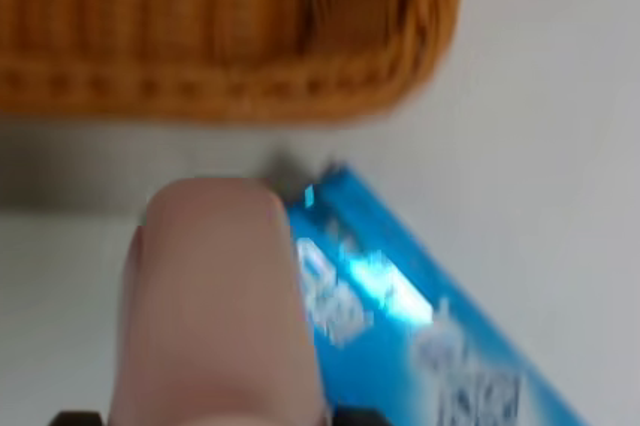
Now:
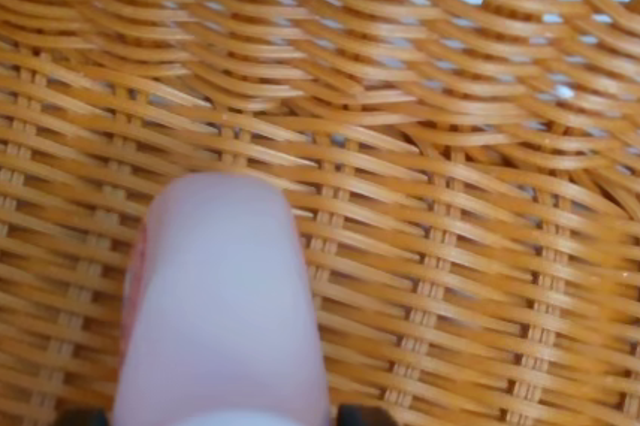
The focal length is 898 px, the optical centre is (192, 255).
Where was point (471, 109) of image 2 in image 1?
out of view
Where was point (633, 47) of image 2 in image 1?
out of view
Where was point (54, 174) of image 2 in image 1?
out of view
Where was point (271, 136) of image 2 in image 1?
out of view
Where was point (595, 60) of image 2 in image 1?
out of view
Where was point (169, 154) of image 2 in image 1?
out of view
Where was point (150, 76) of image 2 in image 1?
out of view
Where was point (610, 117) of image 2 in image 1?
out of view
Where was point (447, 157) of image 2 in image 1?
out of view
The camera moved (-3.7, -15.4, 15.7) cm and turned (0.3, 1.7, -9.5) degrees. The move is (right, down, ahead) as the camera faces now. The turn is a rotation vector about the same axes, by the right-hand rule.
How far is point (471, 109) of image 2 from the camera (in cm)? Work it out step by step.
Match in image 1: out of view, so can't triangulate
Depth ~ 18.3 cm
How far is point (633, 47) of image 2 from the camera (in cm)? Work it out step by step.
Match in image 1: out of view, so can't triangulate
Depth ~ 16.2 cm
